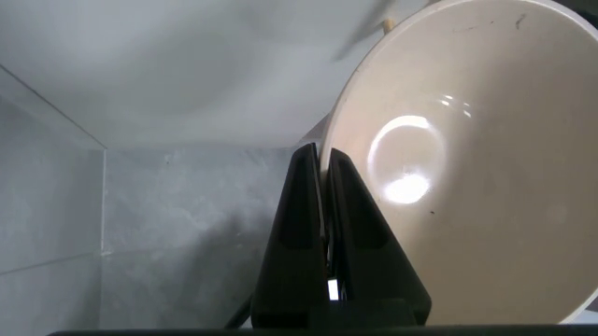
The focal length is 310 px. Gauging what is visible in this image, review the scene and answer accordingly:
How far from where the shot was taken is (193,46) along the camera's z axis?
312 millimetres

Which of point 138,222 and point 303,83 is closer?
point 303,83

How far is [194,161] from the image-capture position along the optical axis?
794 mm

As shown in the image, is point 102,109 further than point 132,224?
No

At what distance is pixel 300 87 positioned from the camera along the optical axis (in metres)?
0.433

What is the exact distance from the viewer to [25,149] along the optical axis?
43.8 centimetres

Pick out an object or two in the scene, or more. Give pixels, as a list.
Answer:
- bowl (467, 168)

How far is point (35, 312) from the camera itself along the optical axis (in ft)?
1.571

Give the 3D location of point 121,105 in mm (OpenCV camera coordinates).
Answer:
(-254, -98, 434)

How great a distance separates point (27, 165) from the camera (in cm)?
44.8

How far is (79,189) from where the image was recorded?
23.98 inches

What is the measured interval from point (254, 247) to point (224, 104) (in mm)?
462

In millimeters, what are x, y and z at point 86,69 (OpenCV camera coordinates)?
(-236, -116, 336)

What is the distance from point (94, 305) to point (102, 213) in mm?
206

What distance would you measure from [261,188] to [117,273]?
0.400m

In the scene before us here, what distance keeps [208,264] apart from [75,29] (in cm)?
61.7

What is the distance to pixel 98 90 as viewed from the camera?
15.15 inches

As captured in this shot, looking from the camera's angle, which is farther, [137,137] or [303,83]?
[137,137]
